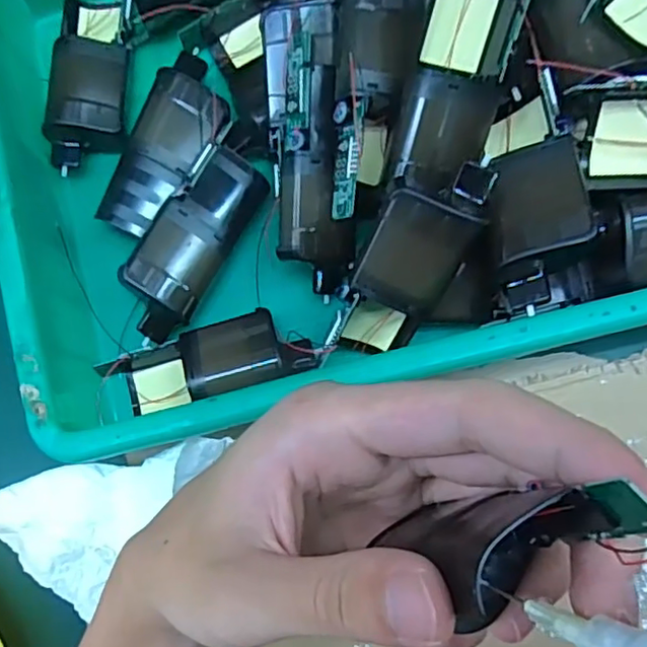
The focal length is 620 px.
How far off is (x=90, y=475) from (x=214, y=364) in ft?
0.252

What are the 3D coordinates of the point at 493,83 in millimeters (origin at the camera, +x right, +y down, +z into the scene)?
(61, -85, 262)

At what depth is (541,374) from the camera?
28.8 cm

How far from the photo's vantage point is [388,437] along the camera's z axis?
0.147 meters

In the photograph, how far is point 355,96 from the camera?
0.848 feet

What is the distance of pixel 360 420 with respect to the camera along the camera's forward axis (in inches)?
5.85

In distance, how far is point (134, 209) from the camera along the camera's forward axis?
29.0 centimetres

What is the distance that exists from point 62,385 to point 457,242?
165 mm

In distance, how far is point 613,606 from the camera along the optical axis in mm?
117

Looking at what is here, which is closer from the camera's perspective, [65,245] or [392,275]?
[392,275]

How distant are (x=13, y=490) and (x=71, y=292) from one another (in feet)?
0.309

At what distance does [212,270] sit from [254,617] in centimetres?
18.3

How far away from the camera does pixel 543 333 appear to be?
23.5 cm

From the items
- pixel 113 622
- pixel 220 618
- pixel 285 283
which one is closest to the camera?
pixel 220 618

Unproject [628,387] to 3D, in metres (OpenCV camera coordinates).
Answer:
(0.131, 0.032, 0.287)

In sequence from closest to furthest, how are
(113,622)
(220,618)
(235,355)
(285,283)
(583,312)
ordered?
(220,618) < (113,622) < (583,312) < (235,355) < (285,283)

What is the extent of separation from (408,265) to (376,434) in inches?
4.42

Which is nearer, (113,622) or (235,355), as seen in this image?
(113,622)

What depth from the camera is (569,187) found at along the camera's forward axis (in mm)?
248

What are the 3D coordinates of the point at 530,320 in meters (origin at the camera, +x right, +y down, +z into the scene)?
(0.073, 0.002, 0.236)

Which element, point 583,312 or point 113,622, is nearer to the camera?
point 113,622

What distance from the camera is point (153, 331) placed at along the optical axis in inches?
11.11

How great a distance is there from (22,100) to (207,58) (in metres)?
0.090
